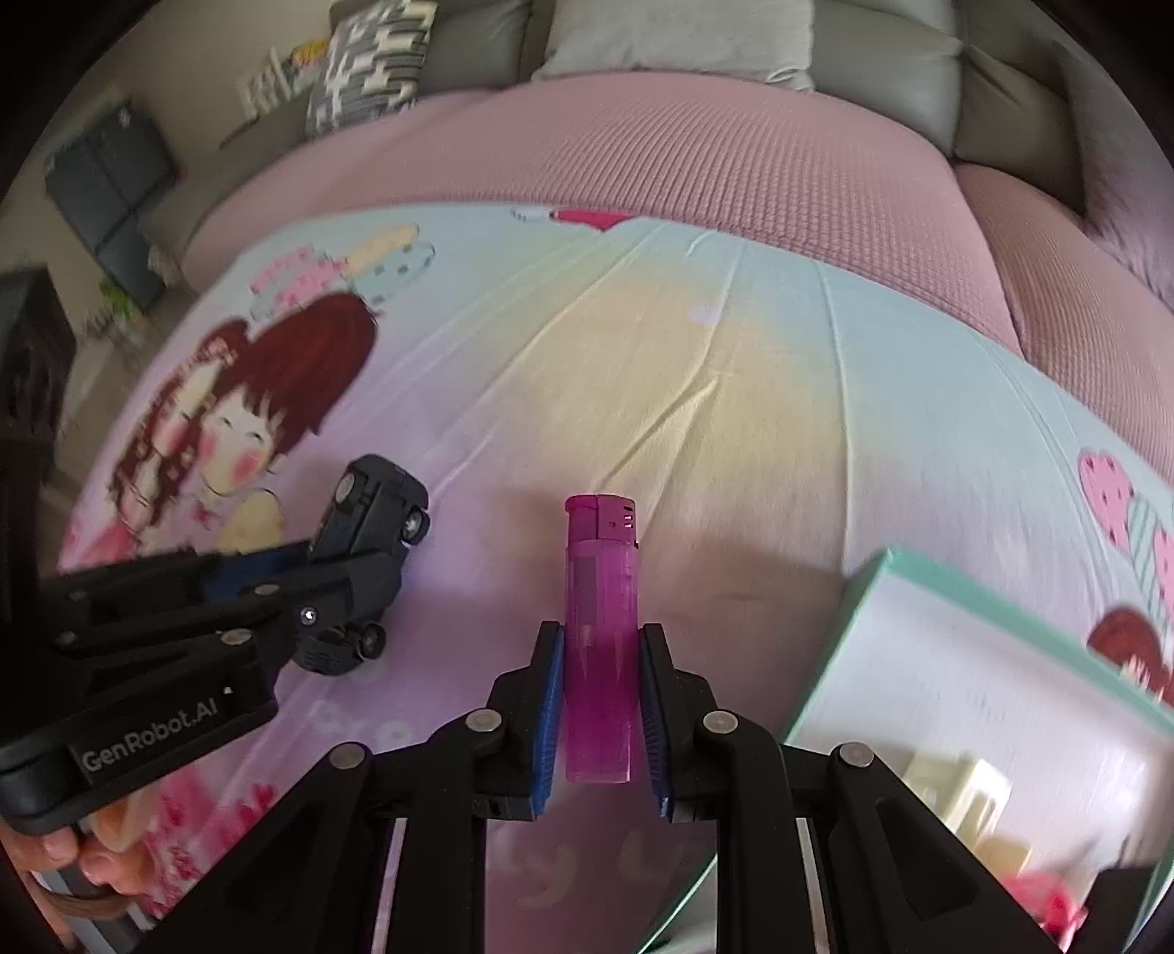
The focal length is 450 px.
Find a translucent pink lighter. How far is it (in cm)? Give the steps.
Location: (599, 610)
Edge pixels: (565, 640), (638, 638)
Span in the image = sqrt((638 - 565)**2 + (640 - 638)**2) = 73 px
True span ~ 1.9 cm
Depth = focal length * true span / span in the image = 450 * 1.9 / 73 = 11.7 cm
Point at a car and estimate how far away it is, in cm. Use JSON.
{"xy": [375, 507], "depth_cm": 13.2}
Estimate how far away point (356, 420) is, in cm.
18.1
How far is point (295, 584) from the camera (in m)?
0.100
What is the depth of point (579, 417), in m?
0.163
